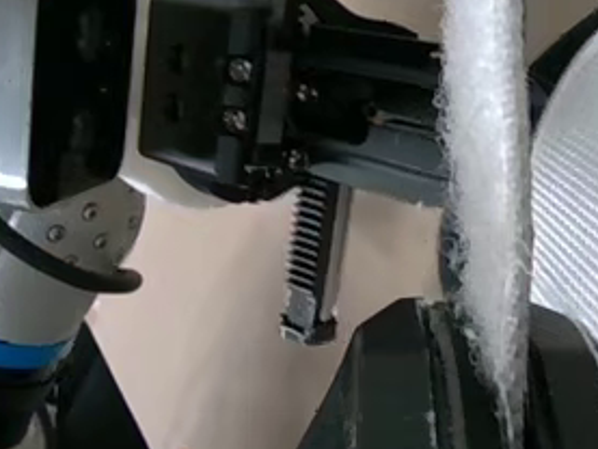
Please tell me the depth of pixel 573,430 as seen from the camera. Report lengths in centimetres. Roughly 6.3 centimetres.
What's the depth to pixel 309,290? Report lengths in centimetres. Roughly 21.3 centimetres.
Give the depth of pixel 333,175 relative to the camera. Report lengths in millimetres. Roughly 181 millimetres.
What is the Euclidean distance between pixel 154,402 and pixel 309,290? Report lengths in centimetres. Roughly 20.6 centimetres.
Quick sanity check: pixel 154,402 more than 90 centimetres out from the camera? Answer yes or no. No.
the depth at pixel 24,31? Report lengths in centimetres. Roughly 13.3 centimetres.
